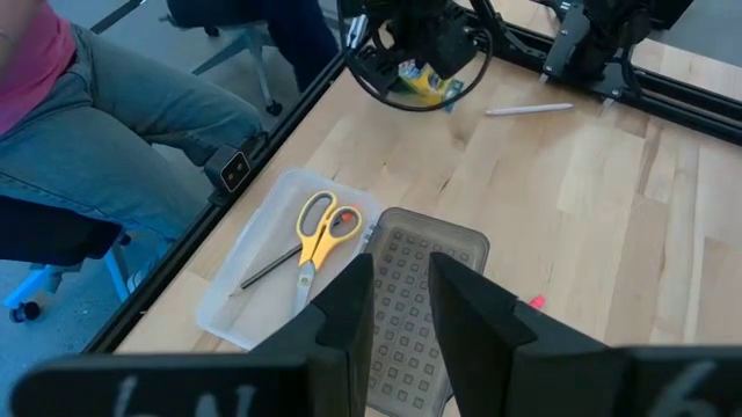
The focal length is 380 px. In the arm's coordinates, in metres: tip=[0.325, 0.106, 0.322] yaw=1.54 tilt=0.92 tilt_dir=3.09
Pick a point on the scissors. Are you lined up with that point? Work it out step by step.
Scissors: at (318, 239)
Spot straight below the gripper: (369, 394)
Offset right in the picture ≈ -0.065 m
Offset up in the picture ≈ 0.170 m
Picture right, in the arm's axes = (cos(yaw), sin(yaw)) = (cos(1.54), sin(1.54)) = (0.031, 1.000)
Picture up, in the arm's axes = (-sin(yaw), cos(yaw)) = (-1.000, 0.031)
Move = offset right × picture right + offset up × picture up = -0.065 × (0.031, 1.000) + 0.170 × (-1.000, 0.031) = (-0.172, -0.060) m
Goal = tip + move = (0.325, 0.106) + (-0.172, -0.060) = (0.153, 0.046) m
Distance to move = √((-0.172)² + (-0.060)²) = 0.182 m
Lined up (within 0.02 m)? 0.182 ≥ 0.02, so no
